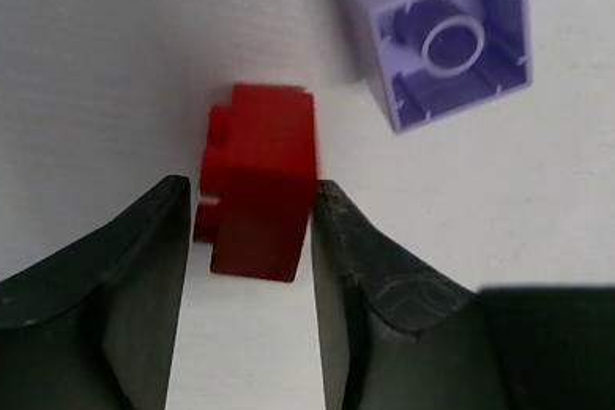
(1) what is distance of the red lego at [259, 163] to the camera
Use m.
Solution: 0.126
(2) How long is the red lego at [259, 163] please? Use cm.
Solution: 4.4
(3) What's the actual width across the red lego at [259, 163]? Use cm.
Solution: 2.4
